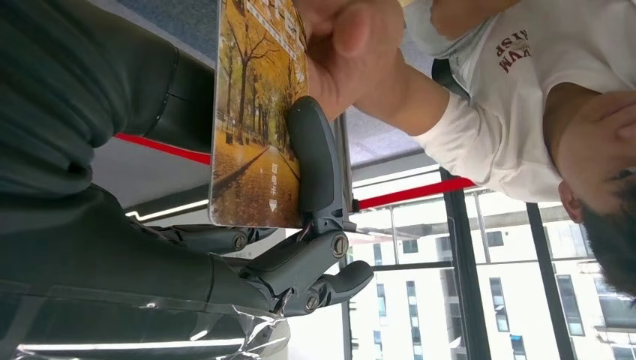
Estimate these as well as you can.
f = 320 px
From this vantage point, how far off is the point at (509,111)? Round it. Measured from the camera, the point at (509,111) is 0.6 m away.
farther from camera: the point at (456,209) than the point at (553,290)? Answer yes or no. Yes
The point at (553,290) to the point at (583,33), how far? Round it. The distance of the point at (553,290) from the point at (583,33) is about 1.7 m.
